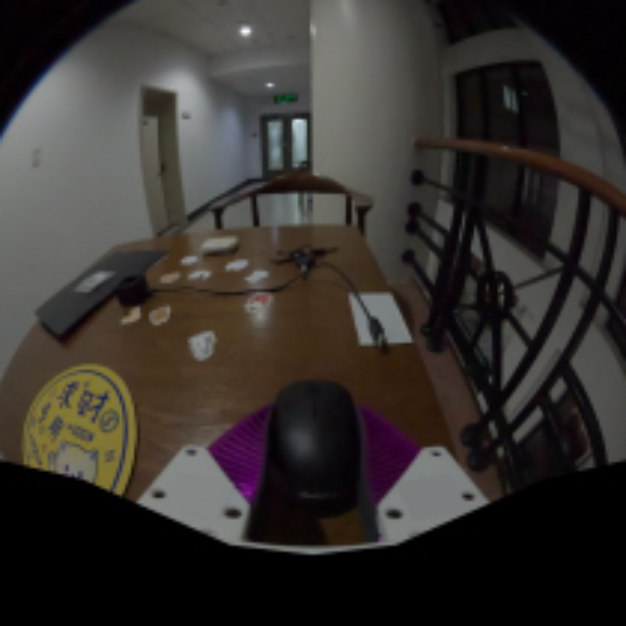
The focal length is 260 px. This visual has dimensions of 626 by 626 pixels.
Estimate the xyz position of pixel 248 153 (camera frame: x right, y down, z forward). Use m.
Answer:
(-1.612, -4.030, 5.549)

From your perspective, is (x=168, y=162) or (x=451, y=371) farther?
(x=168, y=162)

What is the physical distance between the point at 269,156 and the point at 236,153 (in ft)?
3.321

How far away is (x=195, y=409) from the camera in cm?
20.0

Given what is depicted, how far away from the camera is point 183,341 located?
27.3cm

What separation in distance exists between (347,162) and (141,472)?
1.504 metres

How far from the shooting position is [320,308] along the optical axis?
0.324 metres

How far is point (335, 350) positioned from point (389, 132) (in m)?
1.309

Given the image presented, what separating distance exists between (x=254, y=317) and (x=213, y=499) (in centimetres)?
25.2

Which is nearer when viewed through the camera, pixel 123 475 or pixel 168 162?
pixel 123 475

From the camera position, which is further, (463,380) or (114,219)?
(114,219)

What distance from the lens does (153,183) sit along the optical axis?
2.524m

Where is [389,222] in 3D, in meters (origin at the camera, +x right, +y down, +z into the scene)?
(0.425, -0.511, 1.360)

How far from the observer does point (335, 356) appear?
257mm

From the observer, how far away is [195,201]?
11.613 feet

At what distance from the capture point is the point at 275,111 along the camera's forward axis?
490.1cm

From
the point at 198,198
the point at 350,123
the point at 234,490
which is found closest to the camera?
the point at 234,490

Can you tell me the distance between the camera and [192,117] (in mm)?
2691

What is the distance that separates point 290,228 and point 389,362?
44.4 centimetres

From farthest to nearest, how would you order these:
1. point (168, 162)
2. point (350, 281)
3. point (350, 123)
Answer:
point (168, 162) → point (350, 123) → point (350, 281)

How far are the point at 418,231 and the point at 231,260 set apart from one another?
119.7cm

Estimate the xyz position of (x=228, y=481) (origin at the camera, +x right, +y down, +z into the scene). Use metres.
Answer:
(-0.032, 0.062, 0.078)

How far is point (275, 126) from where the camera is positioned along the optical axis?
5.154 m
